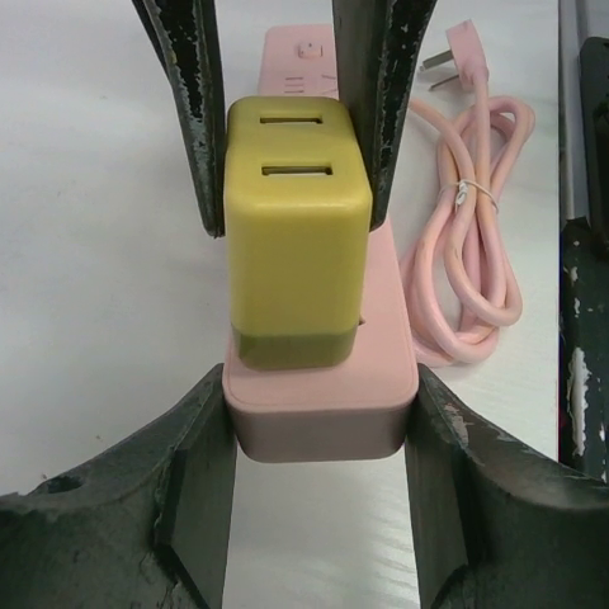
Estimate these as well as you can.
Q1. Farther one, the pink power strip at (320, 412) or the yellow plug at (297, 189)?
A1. I think the pink power strip.

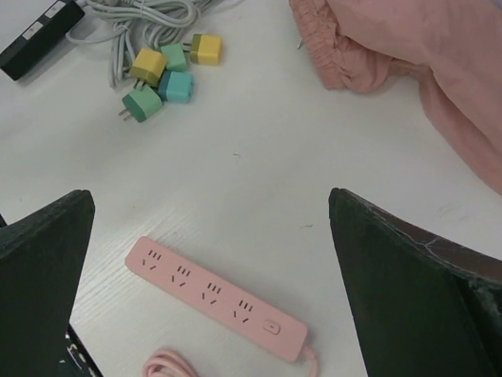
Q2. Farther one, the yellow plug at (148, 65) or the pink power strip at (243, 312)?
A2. I think the yellow plug.

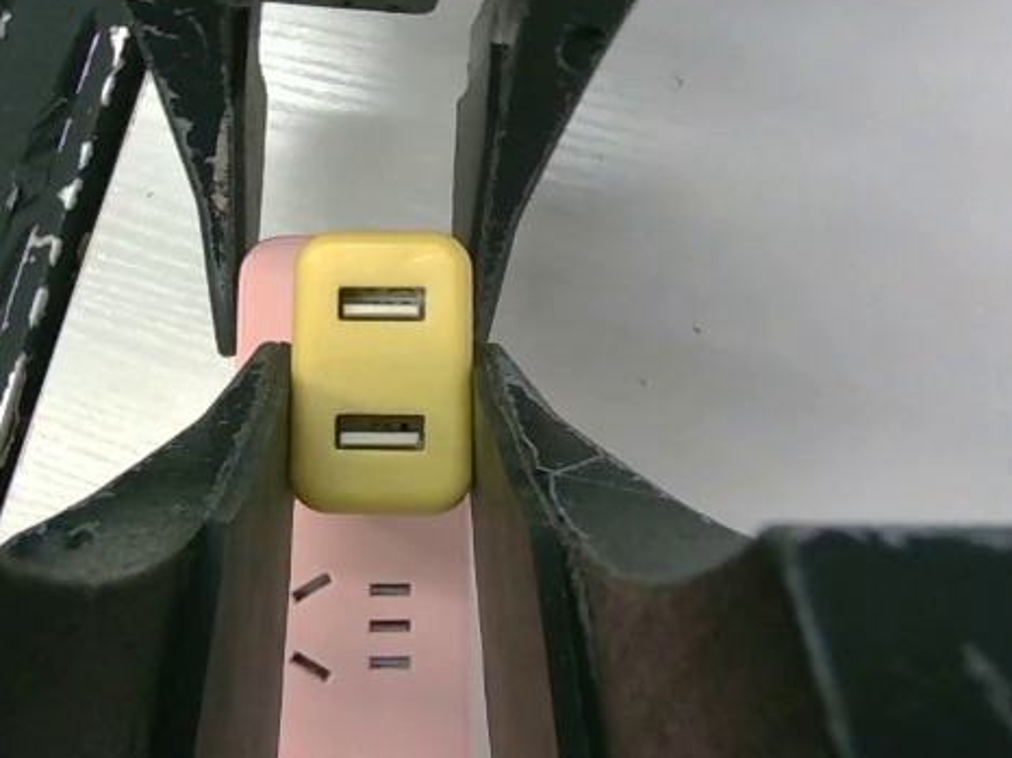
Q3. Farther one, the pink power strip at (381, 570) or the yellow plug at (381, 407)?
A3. I think the pink power strip.

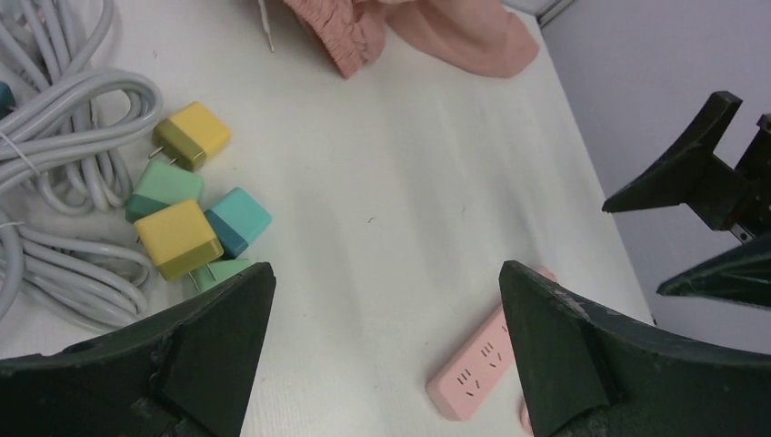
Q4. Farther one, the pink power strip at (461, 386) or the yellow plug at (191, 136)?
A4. I think the pink power strip.

